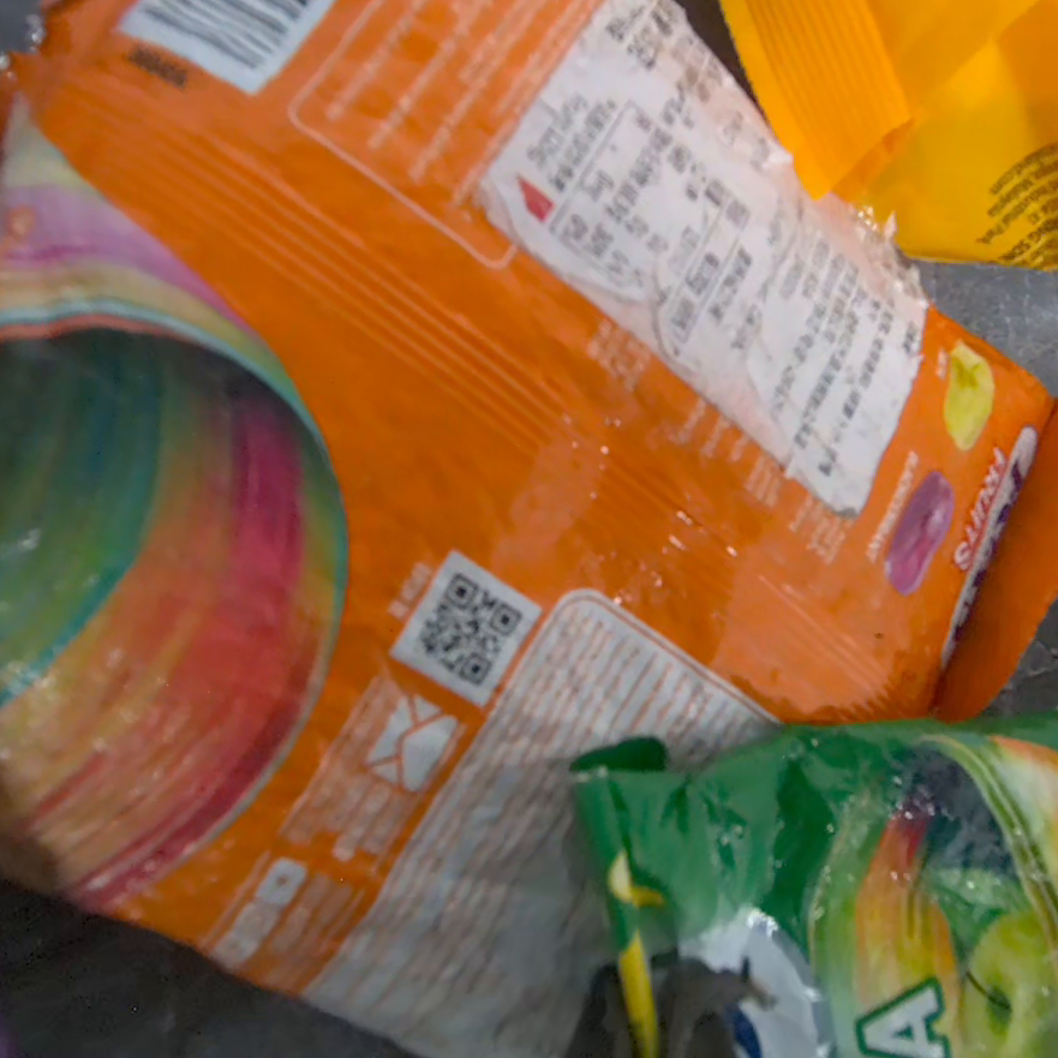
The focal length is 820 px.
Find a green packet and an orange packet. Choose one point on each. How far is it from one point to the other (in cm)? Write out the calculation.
Green packet: at (998, 913), depth ≈ 10.1 cm
Orange packet: at (422, 442), depth ≈ 8.3 cm
Gap across the image ≈ 8.5 cm
Depth gap = 10.1 − 8.3 = 1.8 cm
Total distance = √(gap across the image² + depth gap²) = √(8.5² + 1.8²) = 8.7 cm
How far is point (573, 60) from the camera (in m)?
0.094
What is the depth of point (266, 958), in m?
0.085
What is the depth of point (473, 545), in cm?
8.5
